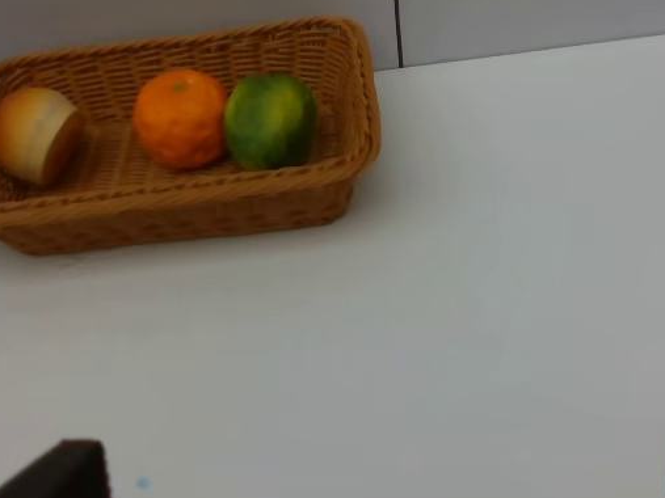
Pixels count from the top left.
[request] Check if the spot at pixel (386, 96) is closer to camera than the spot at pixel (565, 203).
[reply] No.
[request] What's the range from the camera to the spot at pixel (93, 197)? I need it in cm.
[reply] 51.3 centimetres, roughly.
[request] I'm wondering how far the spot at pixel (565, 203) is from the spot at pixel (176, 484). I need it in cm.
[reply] Just about 31.5 centimetres.
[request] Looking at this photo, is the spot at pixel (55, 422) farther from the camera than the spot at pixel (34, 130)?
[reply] No.
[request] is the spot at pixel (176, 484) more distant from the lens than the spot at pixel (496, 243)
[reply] No.
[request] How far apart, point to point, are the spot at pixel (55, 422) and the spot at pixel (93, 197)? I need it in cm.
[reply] Best guess: 14.2 centimetres.
